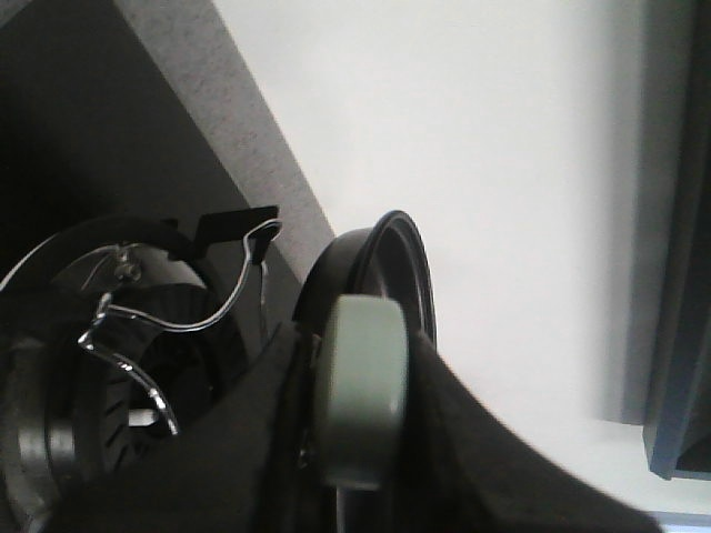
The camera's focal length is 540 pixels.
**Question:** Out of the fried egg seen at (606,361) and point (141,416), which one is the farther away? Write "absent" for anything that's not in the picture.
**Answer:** absent

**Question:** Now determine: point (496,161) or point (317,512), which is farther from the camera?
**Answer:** point (496,161)

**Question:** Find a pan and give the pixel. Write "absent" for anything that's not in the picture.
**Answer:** (399,268)

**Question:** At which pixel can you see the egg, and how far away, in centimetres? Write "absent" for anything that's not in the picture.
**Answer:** absent

